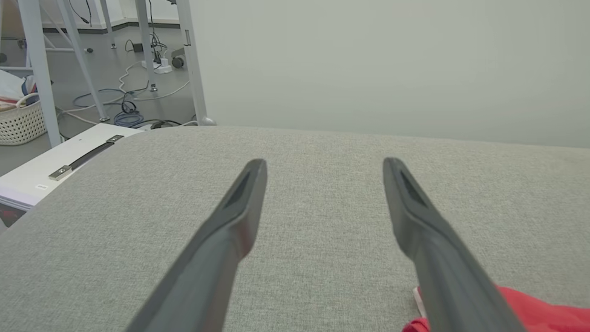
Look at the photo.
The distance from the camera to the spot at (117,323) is 0.226m.
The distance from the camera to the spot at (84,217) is 0.321m.
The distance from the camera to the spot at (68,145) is 0.808m.
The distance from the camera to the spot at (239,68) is 0.672m.
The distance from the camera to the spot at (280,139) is 0.446m.
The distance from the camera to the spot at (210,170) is 0.378m.
